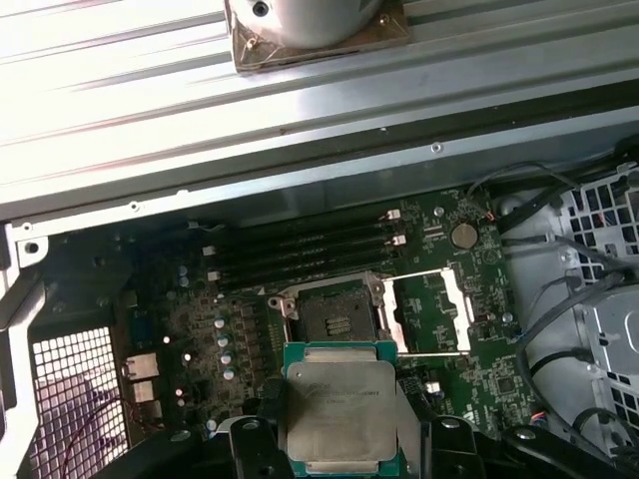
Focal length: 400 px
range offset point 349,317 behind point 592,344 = 2.8 inches
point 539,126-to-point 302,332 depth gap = 5.5 inches
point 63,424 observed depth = 8.8 inches
